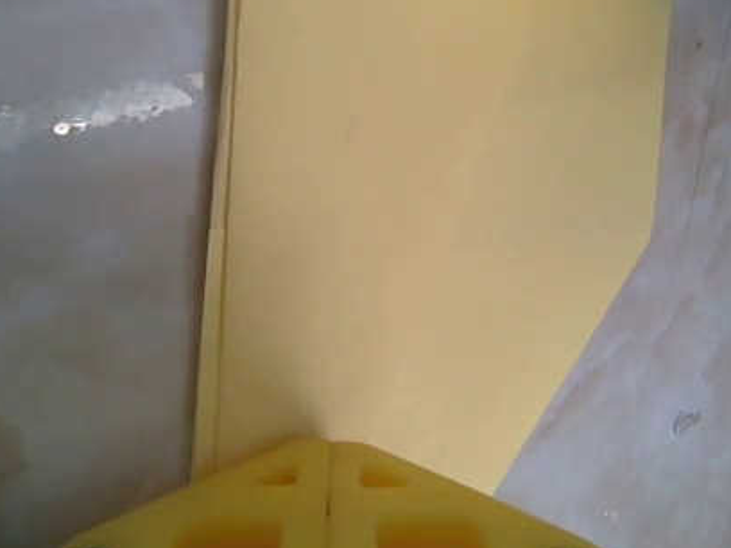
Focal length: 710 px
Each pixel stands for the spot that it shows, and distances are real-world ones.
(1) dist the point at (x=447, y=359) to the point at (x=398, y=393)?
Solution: 1 cm
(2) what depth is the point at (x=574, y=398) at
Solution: 14 cm
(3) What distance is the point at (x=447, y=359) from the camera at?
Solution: 11 cm
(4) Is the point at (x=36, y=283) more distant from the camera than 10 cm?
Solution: no
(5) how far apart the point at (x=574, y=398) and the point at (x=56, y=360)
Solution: 10 cm
